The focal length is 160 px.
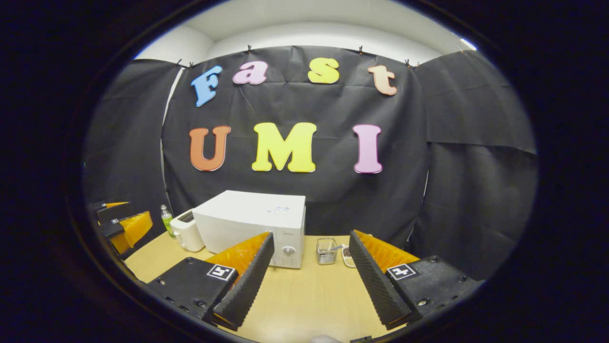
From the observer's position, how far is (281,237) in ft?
1.482

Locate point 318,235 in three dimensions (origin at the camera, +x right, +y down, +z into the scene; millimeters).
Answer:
(77, 425, 885)

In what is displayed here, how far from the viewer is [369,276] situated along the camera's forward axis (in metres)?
0.075

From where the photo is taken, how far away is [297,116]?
2.666 ft

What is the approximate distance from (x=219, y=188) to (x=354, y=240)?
35.07 inches

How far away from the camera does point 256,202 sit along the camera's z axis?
62.7 cm

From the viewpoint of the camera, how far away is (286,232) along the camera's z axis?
44.8 centimetres

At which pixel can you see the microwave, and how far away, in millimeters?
(257, 221), 451 millimeters

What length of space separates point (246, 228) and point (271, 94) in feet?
2.710

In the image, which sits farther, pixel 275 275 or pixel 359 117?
pixel 359 117

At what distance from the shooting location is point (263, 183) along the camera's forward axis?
856 millimetres

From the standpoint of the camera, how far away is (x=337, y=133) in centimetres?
81.7

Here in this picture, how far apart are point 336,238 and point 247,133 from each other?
0.835 m

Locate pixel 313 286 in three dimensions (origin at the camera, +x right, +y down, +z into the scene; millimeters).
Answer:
(25, 445, 406)

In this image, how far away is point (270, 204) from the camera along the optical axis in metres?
0.621

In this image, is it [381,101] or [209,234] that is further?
[381,101]

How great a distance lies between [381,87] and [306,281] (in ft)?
4.046
